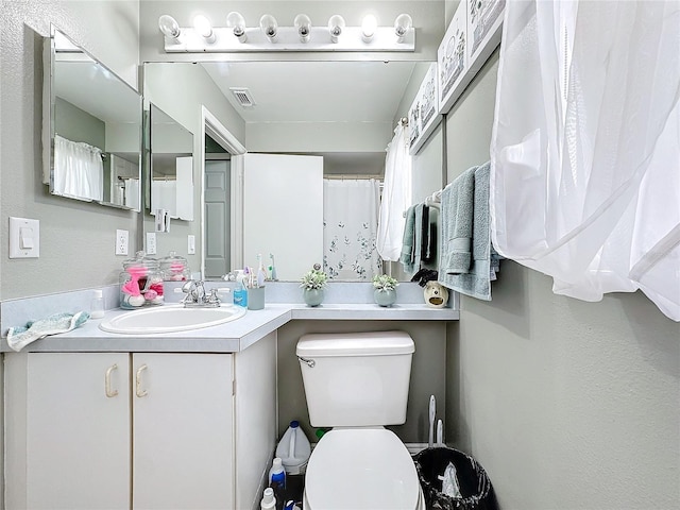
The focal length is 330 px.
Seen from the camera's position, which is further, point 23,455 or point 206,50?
point 206,50

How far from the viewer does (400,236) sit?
162 centimetres

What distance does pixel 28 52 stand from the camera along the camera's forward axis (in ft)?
3.41

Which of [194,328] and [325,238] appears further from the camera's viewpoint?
[325,238]

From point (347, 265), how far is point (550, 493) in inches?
42.4

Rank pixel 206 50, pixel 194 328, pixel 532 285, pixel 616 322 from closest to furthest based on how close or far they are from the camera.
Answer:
pixel 616 322
pixel 532 285
pixel 194 328
pixel 206 50

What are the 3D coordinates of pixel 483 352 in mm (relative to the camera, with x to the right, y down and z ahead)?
(515, 348, 1168)

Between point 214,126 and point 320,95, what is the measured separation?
0.55 meters

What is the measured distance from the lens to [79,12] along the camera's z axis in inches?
48.6

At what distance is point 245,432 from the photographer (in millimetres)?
1054

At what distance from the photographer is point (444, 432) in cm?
156

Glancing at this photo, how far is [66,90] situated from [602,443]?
5.93 feet

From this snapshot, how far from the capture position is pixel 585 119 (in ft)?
1.61

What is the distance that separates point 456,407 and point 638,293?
107cm

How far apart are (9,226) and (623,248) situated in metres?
1.48

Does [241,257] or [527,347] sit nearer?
[527,347]

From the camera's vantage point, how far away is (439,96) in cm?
142

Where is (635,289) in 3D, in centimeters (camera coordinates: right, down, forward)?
(44, 5, 48)

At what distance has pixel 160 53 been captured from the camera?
1.61 metres

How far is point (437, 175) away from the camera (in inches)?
60.6

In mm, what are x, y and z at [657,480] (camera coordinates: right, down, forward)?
(513, 365, 527)

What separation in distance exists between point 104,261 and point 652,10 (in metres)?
1.69

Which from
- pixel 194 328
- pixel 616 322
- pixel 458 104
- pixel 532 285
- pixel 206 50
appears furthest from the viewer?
pixel 206 50
